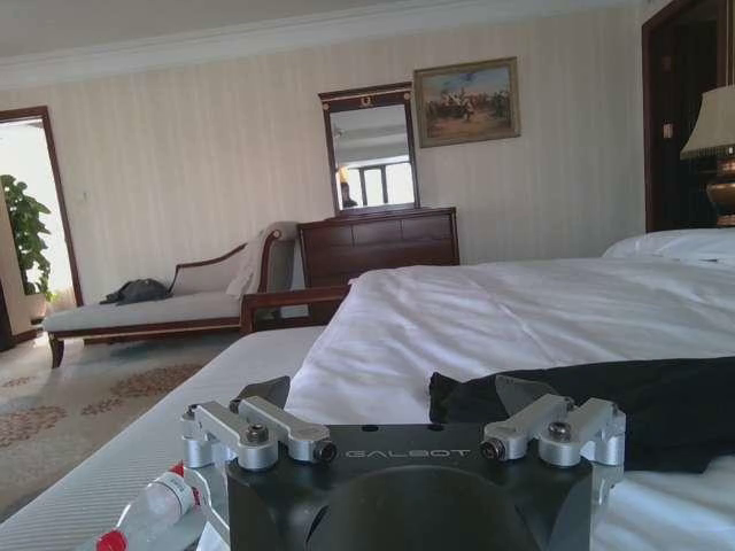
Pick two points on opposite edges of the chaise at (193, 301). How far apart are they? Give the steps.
Physical size ≈ 193.9 cm
Edge pixels: (52, 360), (292, 261)
Apparent size = √((292 − 52)² + (360 − 261)²) = 260 px
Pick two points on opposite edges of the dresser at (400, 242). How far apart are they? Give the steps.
Physical size ≈ 114.2 cm
Edge pixels: (303, 255), (456, 236)
Apparent size = √((456 − 303)² + (255 − 236)²) = 154 px
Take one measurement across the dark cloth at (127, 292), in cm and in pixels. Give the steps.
Physical size ≈ 46.3 cm
Edge pixels: (107, 295), (165, 287)
Apparent size = √((165 − 107)² + (295 − 287)²) = 59 px
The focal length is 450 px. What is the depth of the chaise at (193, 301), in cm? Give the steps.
Depth = focal length × physical size / apparent size = 450 × 193.9 / 260 = 335.6 cm
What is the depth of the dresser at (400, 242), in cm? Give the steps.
Depth = focal length × physical size / apparent size = 450 × 114.2 / 154 = 333.7 cm
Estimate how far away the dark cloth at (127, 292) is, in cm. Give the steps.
Depth = focal length × physical size / apparent size = 450 × 46.3 / 59 = 353.1 cm
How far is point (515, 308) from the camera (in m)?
0.930
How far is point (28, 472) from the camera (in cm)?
177.6
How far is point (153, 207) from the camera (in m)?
3.884
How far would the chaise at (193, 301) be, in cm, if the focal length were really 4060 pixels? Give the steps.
Depth = focal length × physical size / apparent size = 4060 × 193.9 / 260 = 3027.8 cm
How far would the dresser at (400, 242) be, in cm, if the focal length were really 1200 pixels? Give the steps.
Depth = focal length × physical size / apparent size = 1200 × 114.2 / 154 = 889.9 cm
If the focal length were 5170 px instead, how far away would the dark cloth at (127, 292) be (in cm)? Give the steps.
Depth = focal length × physical size / apparent size = 5170 × 46.3 / 59 = 4057.1 cm
